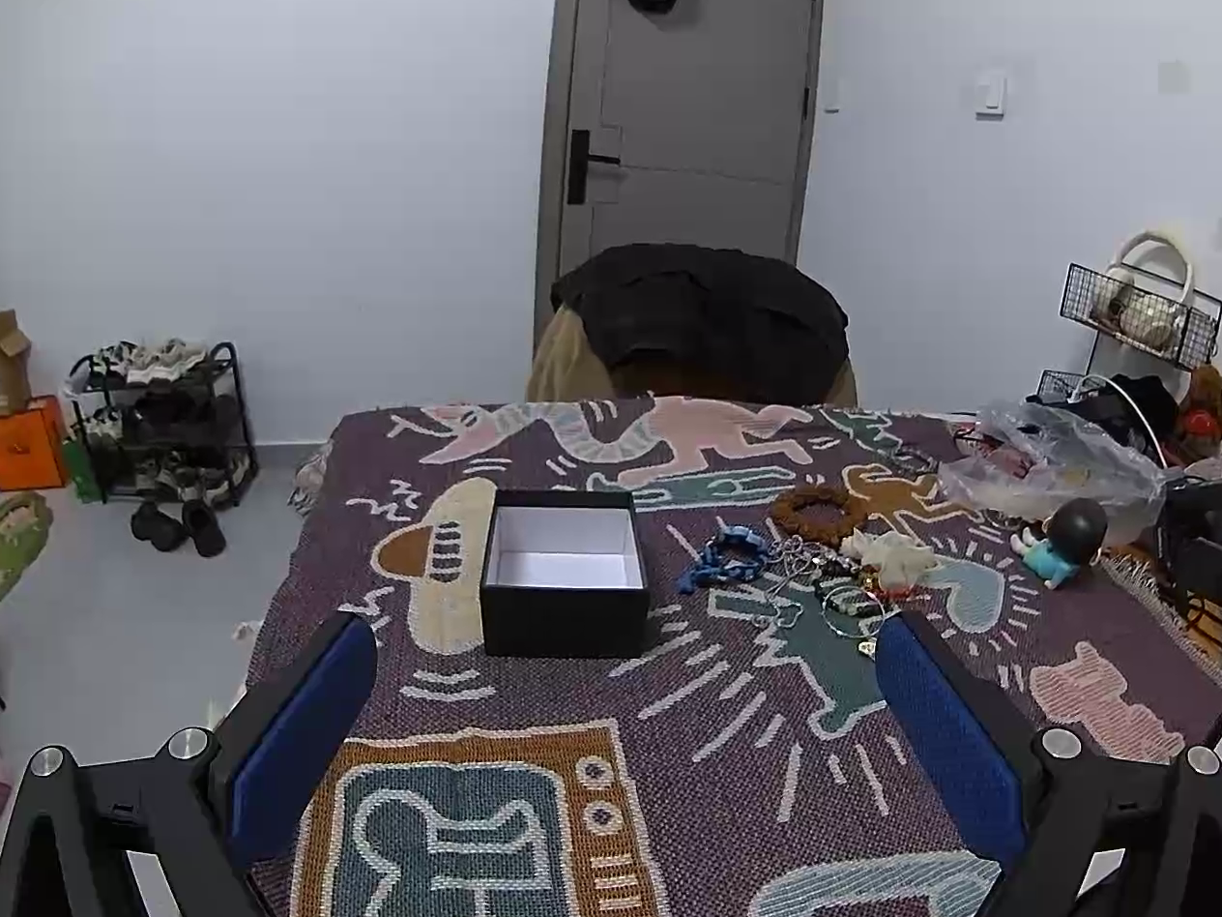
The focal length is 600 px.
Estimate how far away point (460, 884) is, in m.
0.218
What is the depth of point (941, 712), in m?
0.084
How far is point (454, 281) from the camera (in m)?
1.757
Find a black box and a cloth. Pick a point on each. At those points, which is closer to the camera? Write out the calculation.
Black box: pixel (595, 574), depth ≈ 44.5 cm
Cloth: pixel (744, 325), depth ≈ 92.5 cm
Comparison: 44.5 < 92.5
Closer to the camera: black box
